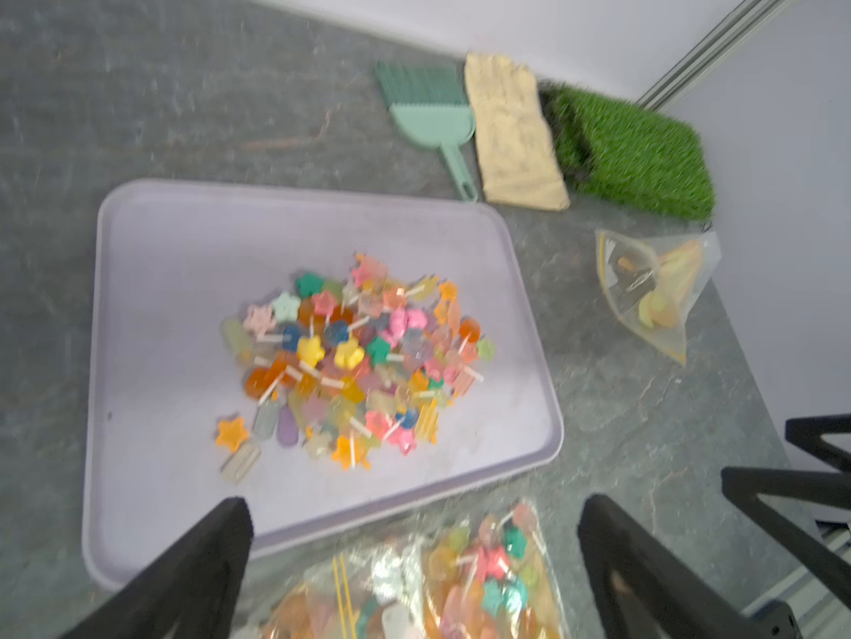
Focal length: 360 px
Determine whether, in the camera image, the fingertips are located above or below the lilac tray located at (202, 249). In the camera image, the fingertips are below the lilac tray located at (202, 249).
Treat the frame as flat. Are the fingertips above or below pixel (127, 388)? In the frame, the fingertips are below pixel (127, 388).
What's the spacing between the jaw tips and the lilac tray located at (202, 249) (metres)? That's about 0.280 m.
